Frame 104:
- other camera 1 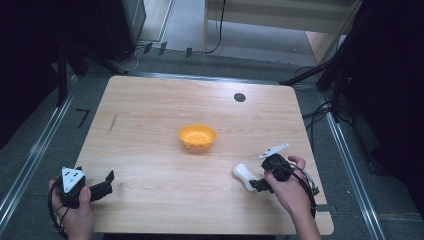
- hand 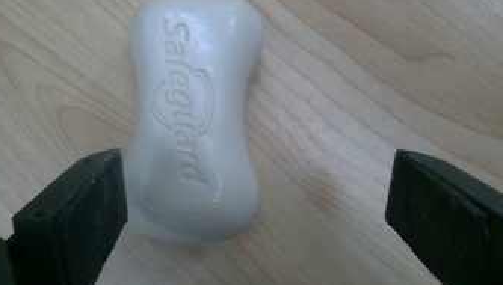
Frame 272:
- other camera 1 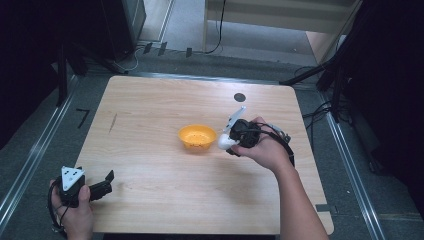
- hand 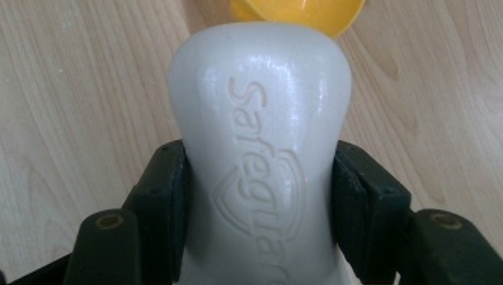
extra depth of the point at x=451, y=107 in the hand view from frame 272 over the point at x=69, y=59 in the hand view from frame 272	0.033 m
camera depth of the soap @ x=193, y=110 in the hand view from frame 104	0.108 m
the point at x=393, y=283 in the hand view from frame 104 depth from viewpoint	0.132 m
